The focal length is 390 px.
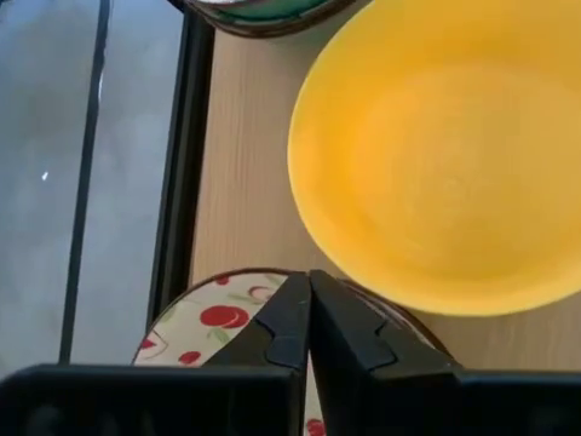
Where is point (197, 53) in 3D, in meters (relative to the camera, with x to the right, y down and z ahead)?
(-0.064, -0.113, 0.266)

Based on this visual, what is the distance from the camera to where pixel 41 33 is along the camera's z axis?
150.9cm

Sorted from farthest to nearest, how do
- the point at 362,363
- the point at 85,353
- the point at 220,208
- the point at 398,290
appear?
the point at 85,353
the point at 220,208
the point at 398,290
the point at 362,363

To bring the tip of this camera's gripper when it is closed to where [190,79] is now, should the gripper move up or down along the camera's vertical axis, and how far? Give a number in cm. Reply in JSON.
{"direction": "up", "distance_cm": 11.6}

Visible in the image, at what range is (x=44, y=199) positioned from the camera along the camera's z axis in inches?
56.11

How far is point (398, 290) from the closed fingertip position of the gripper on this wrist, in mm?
27

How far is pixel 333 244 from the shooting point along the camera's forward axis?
125 millimetres

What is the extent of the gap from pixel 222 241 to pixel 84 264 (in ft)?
4.194

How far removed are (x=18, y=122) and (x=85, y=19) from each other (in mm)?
500

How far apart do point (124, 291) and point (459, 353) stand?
48.30 inches

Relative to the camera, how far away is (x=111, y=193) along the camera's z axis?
1.294 m

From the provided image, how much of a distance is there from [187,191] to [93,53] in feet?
4.619

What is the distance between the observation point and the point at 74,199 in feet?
4.456

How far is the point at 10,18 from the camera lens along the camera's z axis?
5.263 feet

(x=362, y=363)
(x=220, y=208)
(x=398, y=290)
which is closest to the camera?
(x=362, y=363)

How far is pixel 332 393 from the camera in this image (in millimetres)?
79

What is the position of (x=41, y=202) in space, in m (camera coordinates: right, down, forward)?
(-0.943, -0.057, 1.430)

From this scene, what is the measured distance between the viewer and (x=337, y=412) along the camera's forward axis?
0.247 ft

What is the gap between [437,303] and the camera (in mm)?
110

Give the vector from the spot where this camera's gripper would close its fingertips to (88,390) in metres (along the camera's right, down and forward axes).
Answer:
(-0.022, -0.005, -0.077)

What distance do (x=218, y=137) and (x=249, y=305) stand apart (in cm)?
16.1

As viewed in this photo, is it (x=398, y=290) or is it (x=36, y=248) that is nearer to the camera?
(x=398, y=290)

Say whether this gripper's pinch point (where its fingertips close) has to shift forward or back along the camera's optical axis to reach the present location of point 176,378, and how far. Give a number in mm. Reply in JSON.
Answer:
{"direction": "back", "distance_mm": 77}

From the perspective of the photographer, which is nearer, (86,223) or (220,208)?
(220,208)

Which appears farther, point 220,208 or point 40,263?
point 40,263

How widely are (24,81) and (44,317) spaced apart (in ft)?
3.111

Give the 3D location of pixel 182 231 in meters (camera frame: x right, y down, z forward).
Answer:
(-0.075, 0.010, 0.268)
